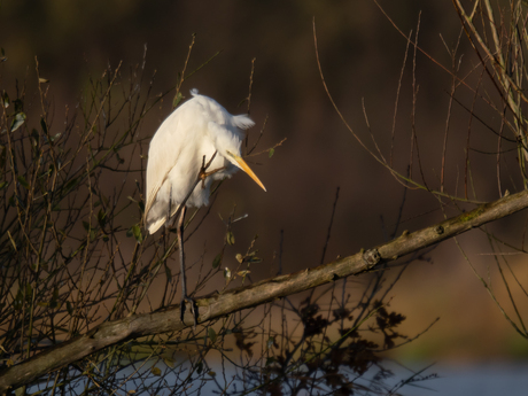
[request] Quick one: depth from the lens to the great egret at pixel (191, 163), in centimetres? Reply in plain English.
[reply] Looking through the camera, the great egret at pixel (191, 163) is about 226.1 cm away.
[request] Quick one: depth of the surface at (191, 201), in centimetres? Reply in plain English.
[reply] Looking through the camera, the surface at (191, 201) is about 225.6 cm away.
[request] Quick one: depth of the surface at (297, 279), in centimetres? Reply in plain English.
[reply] Looking through the camera, the surface at (297, 279) is about 161.4 cm away.
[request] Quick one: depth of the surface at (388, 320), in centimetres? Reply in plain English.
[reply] Looking through the camera, the surface at (388, 320) is about 248.1 cm away.
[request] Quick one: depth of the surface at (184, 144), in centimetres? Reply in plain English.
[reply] Looking through the camera, the surface at (184, 144) is about 223.3 cm away.
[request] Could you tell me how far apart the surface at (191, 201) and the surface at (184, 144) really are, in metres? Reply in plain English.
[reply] The direct distance between the surface at (191, 201) and the surface at (184, 144) works out to 0.160 m.
